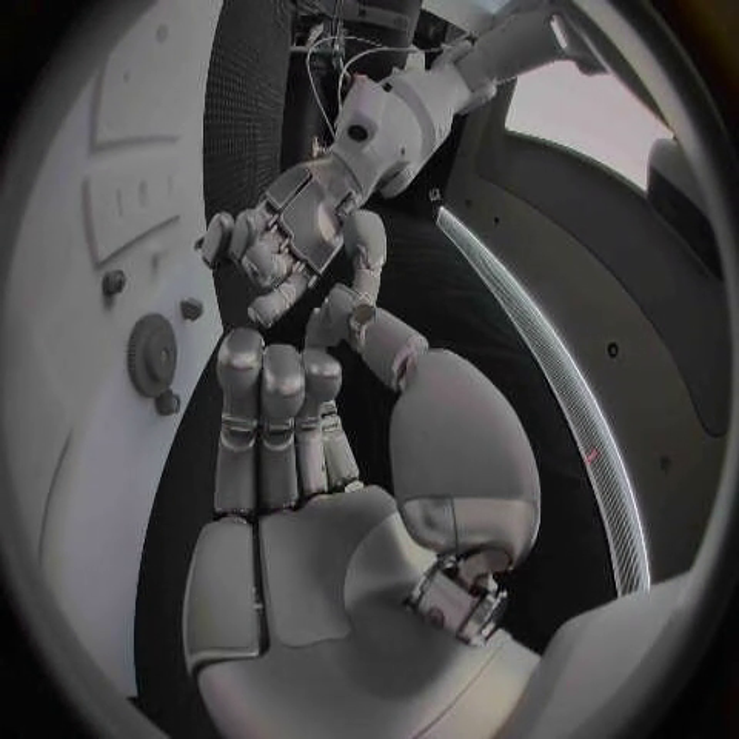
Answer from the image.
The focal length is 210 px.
Is it the case that the spot at pixel [471, 188] is closer to the camera than the spot at pixel [447, 216]? (Y/N) Y.
I want the one farther from the camera, the spot at pixel [476, 163] or the spot at pixel [527, 302]. The spot at pixel [476, 163].
Along the viewing direction, how far away is the spot at pixel [453, 284]? 1.5 m.
Estimate depth: the spot at pixel [234, 162]. 0.2 m.
If you stretched a string from the spot at pixel [527, 302] straight to the spot at pixel [447, 216], how long would it be? 1.4 m.
Checking: how far is the spot at pixel [453, 284] from the spot at pixel [476, 163]? 1.3 m.
